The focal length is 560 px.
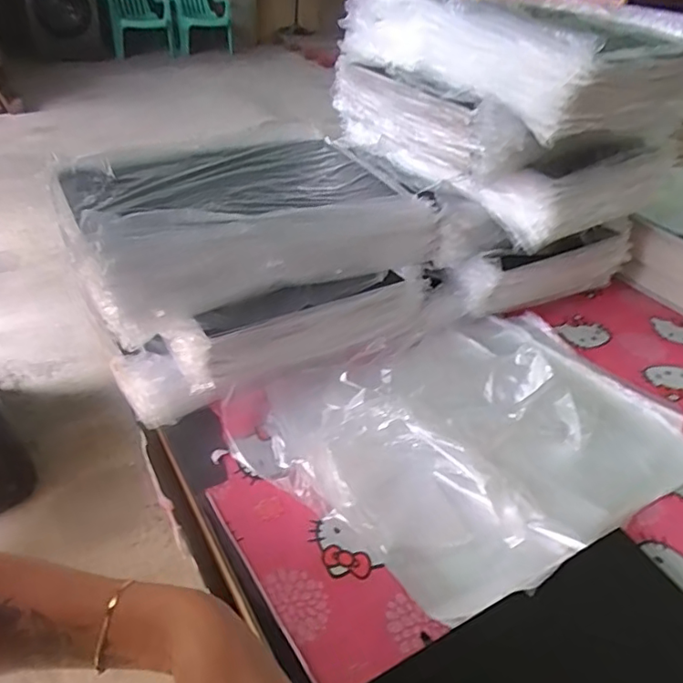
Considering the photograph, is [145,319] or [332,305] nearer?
[145,319]

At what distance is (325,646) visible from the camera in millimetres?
457

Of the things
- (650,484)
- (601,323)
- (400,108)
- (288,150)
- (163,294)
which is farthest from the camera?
(601,323)

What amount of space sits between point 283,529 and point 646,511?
0.380 meters

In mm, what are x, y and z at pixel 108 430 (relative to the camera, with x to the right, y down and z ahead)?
(-788, 303, 1898)

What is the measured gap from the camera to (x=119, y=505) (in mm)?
1616

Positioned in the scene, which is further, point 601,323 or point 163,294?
point 601,323

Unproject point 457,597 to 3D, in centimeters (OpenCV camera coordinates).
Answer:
(10.1, 22.3, 48.7)

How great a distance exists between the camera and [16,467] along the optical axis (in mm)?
1470

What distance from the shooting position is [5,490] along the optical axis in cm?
149.1

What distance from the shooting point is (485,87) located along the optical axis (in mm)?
676

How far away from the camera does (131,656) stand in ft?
1.096

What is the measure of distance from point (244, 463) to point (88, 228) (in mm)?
280

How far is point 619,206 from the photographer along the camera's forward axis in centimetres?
77.6

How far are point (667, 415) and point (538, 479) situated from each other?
221 mm

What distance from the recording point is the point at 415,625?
475mm

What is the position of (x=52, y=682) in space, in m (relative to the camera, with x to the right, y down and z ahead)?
(-0.630, 0.744, 1.222)

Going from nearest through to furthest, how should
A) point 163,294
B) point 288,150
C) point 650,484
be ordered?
1. point 163,294
2. point 650,484
3. point 288,150

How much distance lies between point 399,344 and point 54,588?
48.8 cm

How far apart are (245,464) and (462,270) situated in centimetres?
39.0

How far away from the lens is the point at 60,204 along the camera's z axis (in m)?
0.623

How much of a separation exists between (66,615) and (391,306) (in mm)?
466
